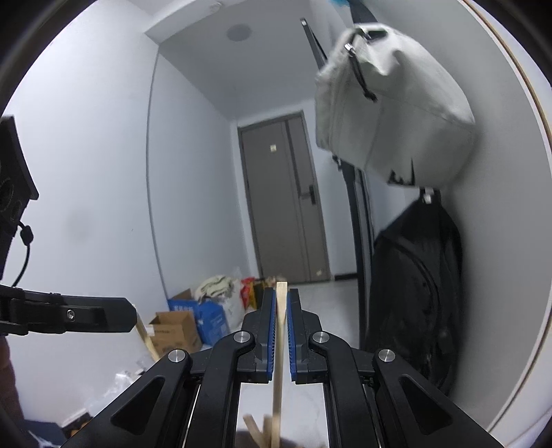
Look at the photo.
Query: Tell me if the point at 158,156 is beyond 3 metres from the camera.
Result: no
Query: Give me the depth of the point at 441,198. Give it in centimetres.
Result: 30.5 centimetres
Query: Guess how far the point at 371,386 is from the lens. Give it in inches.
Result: 2.5 inches
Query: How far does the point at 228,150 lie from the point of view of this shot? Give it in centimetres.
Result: 227.7 centimetres
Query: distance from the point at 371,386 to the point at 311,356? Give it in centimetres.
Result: 2.8 centimetres
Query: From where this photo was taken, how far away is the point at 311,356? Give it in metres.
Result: 0.075 metres
